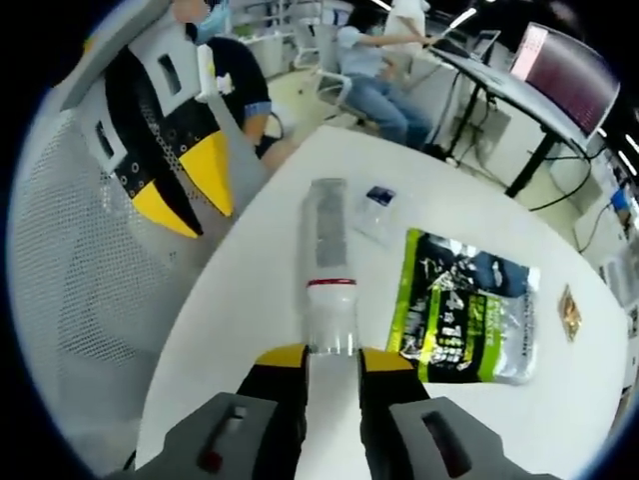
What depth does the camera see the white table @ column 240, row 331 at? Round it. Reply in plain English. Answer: The camera is 12 centimetres from the white table @ column 240, row 331.
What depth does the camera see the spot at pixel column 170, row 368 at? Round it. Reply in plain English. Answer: The camera is 10 centimetres from the spot at pixel column 170, row 368.
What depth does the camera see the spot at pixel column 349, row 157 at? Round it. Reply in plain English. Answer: The camera is 21 centimetres from the spot at pixel column 349, row 157.
